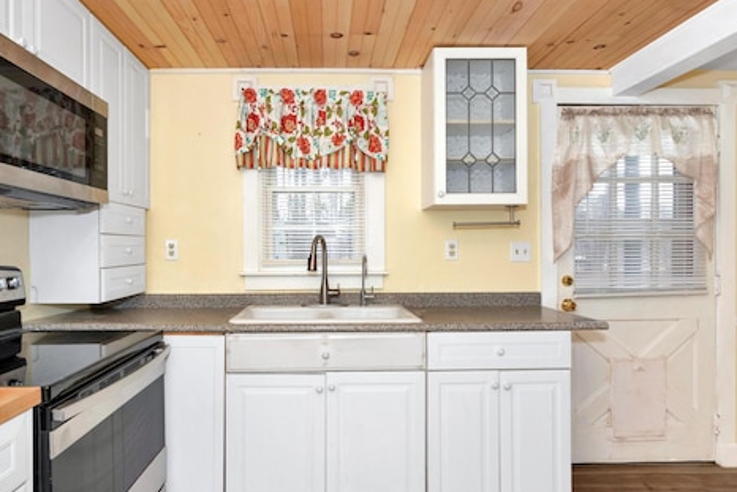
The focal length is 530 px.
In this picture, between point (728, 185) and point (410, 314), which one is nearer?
point (410, 314)

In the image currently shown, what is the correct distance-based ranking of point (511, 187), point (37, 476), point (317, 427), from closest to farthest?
point (37, 476)
point (317, 427)
point (511, 187)

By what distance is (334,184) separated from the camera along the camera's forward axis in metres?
2.81

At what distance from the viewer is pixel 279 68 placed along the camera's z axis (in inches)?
109

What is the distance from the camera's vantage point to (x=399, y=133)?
283 centimetres

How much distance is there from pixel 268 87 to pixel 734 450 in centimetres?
315

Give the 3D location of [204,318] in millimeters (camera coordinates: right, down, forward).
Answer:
(-722, 320, 2307)

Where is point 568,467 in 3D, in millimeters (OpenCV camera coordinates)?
(827, 920, 2252)

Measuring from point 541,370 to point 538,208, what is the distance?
1.01 m

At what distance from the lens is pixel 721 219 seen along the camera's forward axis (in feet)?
9.85

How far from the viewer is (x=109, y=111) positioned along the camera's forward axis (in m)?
2.23

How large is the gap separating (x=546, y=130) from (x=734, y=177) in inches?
41.6

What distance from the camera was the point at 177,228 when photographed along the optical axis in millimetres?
2742

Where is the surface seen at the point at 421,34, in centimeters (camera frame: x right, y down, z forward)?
(23, -94, 240)

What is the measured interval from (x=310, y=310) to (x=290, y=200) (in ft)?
1.95

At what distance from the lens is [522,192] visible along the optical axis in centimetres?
258

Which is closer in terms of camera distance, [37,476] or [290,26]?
[37,476]

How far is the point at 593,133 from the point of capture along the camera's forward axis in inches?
116

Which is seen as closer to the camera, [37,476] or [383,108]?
[37,476]

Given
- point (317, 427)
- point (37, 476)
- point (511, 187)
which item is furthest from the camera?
point (511, 187)

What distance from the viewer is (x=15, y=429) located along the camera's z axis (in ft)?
3.56

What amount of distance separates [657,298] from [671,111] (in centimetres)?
101

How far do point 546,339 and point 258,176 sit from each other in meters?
1.60
